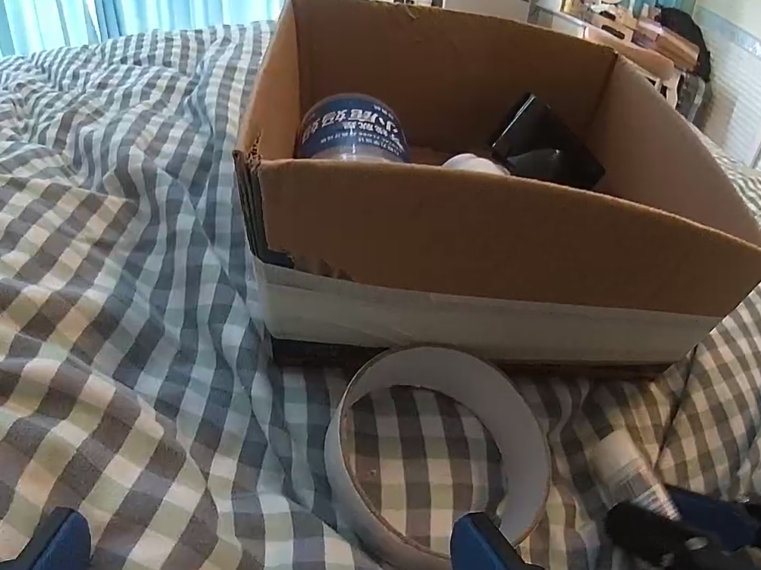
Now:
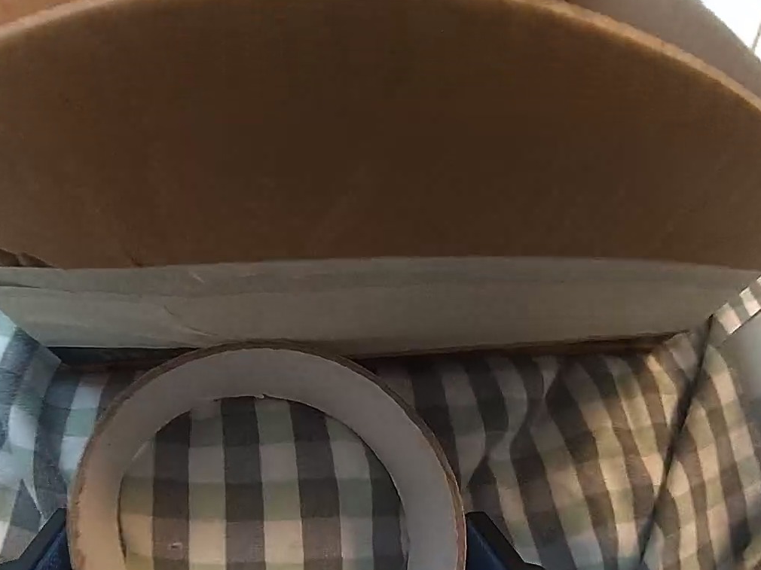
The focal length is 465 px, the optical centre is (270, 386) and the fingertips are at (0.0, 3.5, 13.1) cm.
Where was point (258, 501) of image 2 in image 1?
[422, 447]
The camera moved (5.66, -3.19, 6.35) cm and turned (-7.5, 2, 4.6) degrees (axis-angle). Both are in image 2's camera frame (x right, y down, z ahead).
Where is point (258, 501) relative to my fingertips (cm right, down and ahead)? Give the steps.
Same point in image 1: (422, 447)
Lens distortion: small
With the camera's turn undone = (422, 447) rotated by (7.5, -2, -4.6) degrees = (405, 374)
Parallax in x = 405 - 258 = 147 px
Pixels from centre = 405 - 270 = 135 px
Depth = (focal length · move right - pixels from centre · move ahead) / parallax = (465 · 5.66 - 135 · 6.35) / 147 = (2631.9 - 857.25) / 147 = 1774.65 / 147 = 12.1 cm
Right of the camera = (x - centre x) · depth / focal length = (258 - 270) · 12.1 / 465 = -0.3 cm
Down from the camera = (y - centre y) · depth / focal length = (501 - 386) · 12.1 / 465 = 3.0 cm
Offset = (right, down, depth) - fingertips = (-0.3, 3.0, 12.1) - (0.0, 3.5, 13.1) = (-0.3, -0.5, -1.0) cm
Is that point where the fingertips would close? yes
